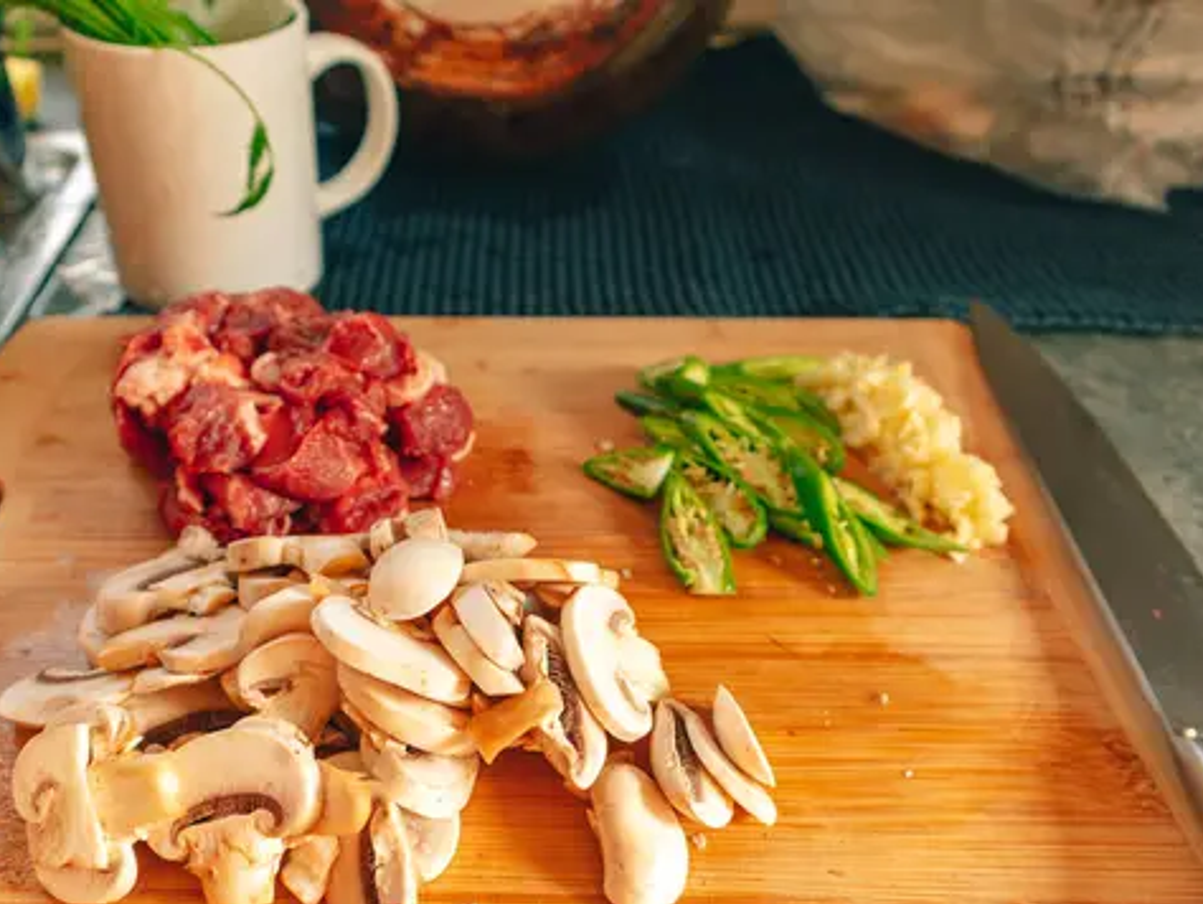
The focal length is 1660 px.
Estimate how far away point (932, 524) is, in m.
0.538
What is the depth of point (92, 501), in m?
0.552
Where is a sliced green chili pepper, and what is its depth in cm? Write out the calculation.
Pixel: (833, 524)
Edges: (795, 455), (874, 592)
Size in the image = √((874 − 795)² + (592 − 455)²) = 158 px
Physical size ≈ 5.0 cm
Distance = focal length × physical size / size in the image = 1660 × 5.0 / 158 = 52.5 cm
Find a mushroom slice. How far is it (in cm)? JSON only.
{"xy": [374, 895], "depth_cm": 41.8}
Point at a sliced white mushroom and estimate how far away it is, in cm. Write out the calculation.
Pixel: (572, 719)
Edges: (534, 618), (587, 788)
Size in the image = √((587 − 534)² + (788 − 618)²) = 178 px
Physical size ≈ 4.7 cm
Distance = focal length × physical size / size in the image = 1660 × 4.7 / 178 = 43.8 cm
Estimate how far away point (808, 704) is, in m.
0.480
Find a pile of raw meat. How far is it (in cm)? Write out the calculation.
Pixel: (285, 415)
Edges: (112, 392), (470, 440)
Size in the image = √((470 − 112)² + (440 − 392)²) = 361 px
Physical size ≈ 11.7 cm
Distance = focal length × physical size / size in the image = 1660 × 11.7 / 361 = 53.8 cm
